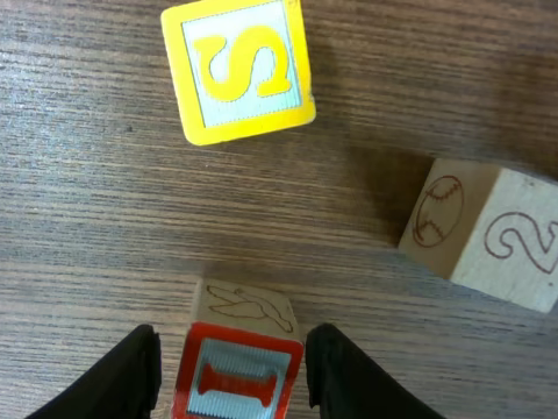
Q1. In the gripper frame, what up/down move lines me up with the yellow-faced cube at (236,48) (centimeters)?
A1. Up by 6.8 centimeters.

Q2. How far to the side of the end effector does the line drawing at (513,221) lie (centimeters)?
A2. Right by 6.8 centimeters.

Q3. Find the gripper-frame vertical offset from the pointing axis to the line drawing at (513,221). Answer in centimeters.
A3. Up by 3.0 centimeters.

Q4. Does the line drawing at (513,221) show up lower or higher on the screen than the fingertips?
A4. Higher.

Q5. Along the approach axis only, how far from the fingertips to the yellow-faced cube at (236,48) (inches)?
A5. About 0.7 inches.

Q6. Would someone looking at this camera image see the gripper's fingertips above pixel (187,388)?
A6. Yes.

